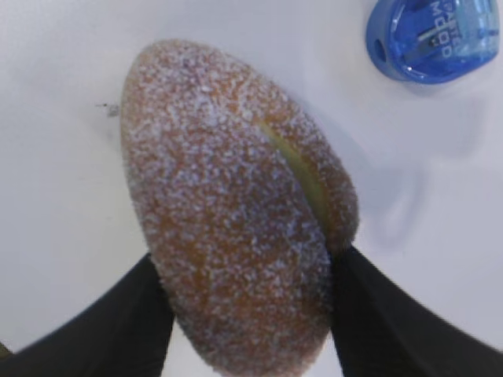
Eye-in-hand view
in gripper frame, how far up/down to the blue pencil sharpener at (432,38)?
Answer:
For the arm to point straight at the blue pencil sharpener at (432,38), its up/down shift in the gripper frame is 6.1 cm up.
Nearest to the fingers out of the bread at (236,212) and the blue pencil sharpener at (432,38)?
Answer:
Between the bread at (236,212) and the blue pencil sharpener at (432,38), my fingertips are closest to the bread.
